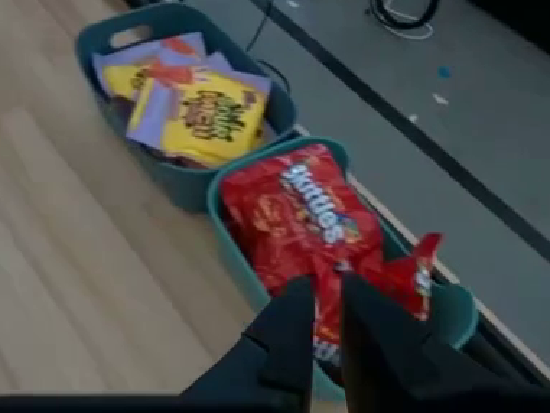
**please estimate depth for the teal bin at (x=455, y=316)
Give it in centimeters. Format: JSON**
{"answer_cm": 26.0}

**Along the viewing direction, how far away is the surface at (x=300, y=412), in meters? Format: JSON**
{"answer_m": 0.062}

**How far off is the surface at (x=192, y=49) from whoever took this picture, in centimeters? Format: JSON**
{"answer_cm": 35.3}

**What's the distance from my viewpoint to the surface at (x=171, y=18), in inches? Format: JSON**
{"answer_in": 14.2}

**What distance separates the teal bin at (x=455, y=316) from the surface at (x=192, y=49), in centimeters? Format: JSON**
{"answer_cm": 25.8}

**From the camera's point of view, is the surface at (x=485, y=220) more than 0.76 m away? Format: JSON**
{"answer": true}

